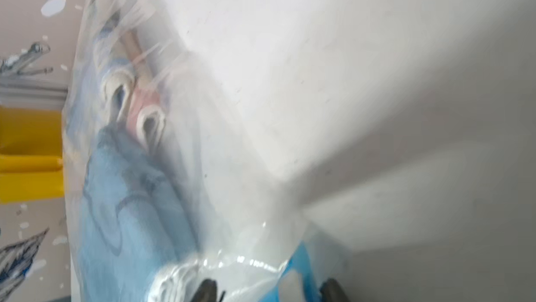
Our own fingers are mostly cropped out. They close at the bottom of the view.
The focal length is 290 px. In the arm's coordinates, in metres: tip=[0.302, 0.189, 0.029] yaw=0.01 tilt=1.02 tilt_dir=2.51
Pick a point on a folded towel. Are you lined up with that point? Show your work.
Folded towel: at (124, 208)
Going straight down, the gripper lands at: (277, 290)
Error right in the picture ~ -0.114 m
Error up in the picture ~ 0.011 m
Picture right, in the arm's axes = (cos(yaw), sin(yaw)) = (cos(0.01), sin(0.01)) = (1.000, 0.010)
Picture up, in the arm's axes = (-sin(yaw), cos(yaw)) = (-0.010, 1.000)
Move = error right * picture right + error up * picture up = -0.114 * (1.000, 0.010) + 0.011 * (-0.010, 1.000) = (-0.114, 0.010) m
Goal = tip + move = (0.302, 0.189) + (-0.114, 0.010) = (0.188, 0.199) m
Distance to move = sqrt((-0.114)**2 + 0.010**2) = 0.114 m
Lined up (within 0.02 m)? 0.114 >= 0.02, so no
